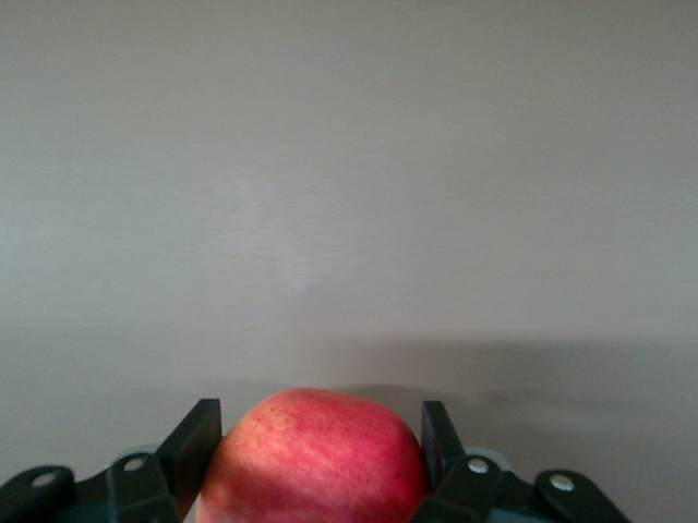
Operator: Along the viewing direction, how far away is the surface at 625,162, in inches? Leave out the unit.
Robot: 8.0
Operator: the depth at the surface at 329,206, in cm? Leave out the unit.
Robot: 22.2
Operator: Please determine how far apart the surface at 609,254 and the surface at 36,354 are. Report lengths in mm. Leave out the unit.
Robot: 308
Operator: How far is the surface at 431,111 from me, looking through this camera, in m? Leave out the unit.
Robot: 0.220
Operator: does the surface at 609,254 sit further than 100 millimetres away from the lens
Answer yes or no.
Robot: Yes
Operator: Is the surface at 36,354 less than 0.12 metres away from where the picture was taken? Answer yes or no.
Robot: No
